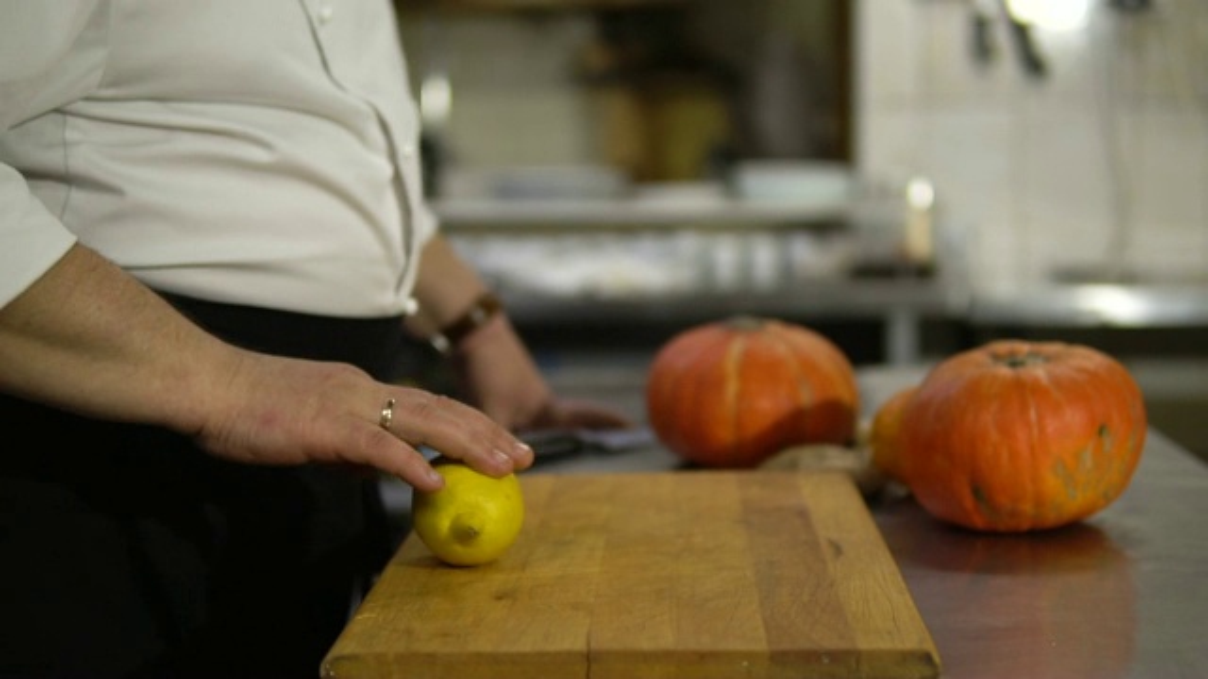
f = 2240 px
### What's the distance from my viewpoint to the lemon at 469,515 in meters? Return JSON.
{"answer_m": 1.32}

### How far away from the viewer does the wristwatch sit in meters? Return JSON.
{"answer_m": 1.86}

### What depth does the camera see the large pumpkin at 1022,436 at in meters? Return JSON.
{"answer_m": 1.44}

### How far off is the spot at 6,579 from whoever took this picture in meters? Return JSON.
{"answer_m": 1.37}

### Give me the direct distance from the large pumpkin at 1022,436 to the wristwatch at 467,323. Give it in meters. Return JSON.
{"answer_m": 0.57}

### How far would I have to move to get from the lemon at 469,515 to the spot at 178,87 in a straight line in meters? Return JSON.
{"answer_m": 0.33}

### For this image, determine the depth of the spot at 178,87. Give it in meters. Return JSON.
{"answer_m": 1.40}

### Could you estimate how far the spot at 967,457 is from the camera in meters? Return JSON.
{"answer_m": 1.46}

